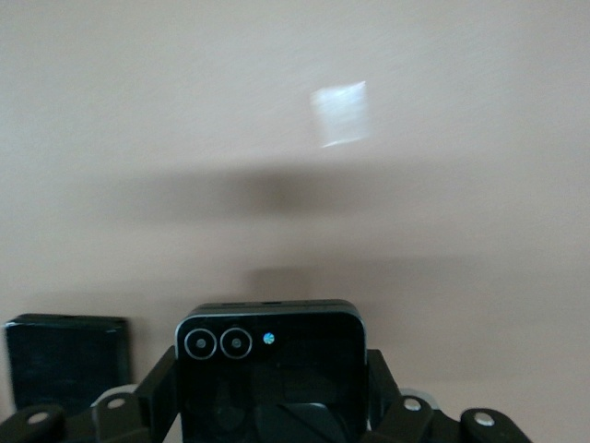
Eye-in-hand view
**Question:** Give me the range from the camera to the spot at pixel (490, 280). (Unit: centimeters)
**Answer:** 21.8 cm

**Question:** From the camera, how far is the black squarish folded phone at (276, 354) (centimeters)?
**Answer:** 13.1 cm

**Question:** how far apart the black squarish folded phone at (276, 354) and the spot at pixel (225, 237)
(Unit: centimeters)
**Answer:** 9.6 cm

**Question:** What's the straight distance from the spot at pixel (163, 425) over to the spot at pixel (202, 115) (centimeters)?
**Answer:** 14.8 cm

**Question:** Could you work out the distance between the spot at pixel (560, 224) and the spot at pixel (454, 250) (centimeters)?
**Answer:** 6.4 cm

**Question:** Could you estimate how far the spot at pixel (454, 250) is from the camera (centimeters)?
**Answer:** 21.3 cm

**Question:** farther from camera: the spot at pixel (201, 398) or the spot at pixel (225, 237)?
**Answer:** the spot at pixel (225, 237)

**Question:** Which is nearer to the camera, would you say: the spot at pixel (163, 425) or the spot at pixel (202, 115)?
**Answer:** the spot at pixel (163, 425)

